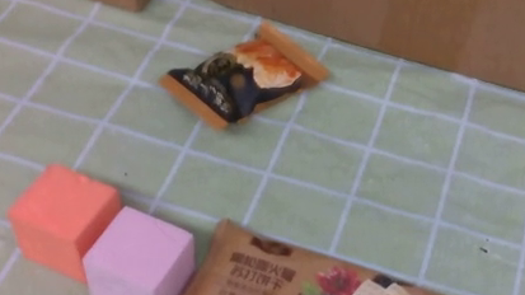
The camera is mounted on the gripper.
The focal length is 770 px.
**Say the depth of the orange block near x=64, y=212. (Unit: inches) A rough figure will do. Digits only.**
14

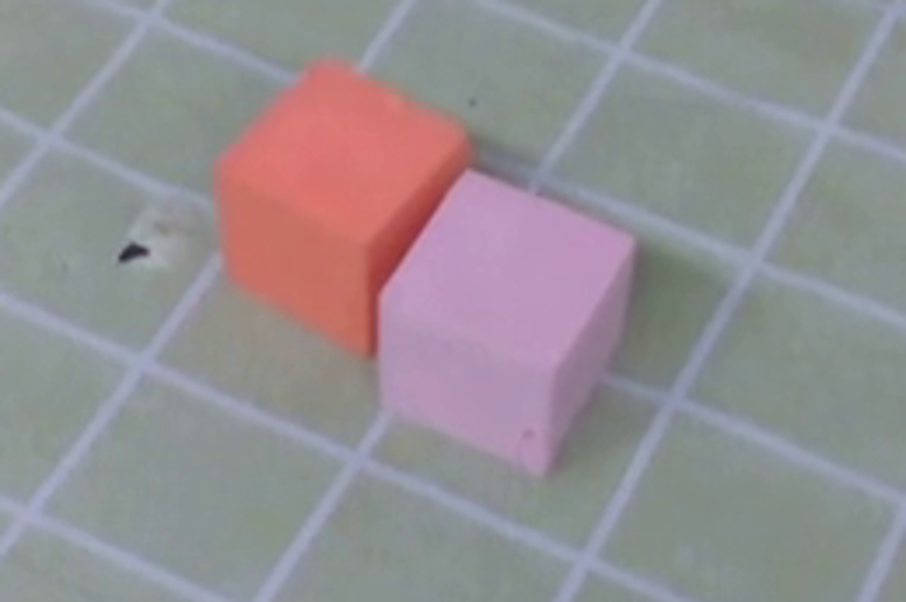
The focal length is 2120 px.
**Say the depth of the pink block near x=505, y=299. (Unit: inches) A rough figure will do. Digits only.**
15

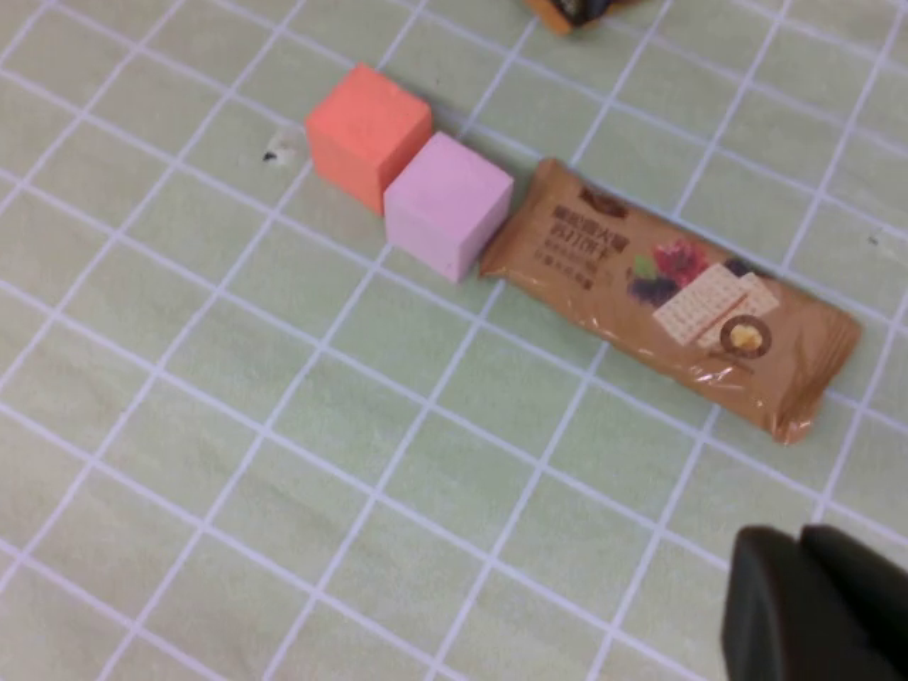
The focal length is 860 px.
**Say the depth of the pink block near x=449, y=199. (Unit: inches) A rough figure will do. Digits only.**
13

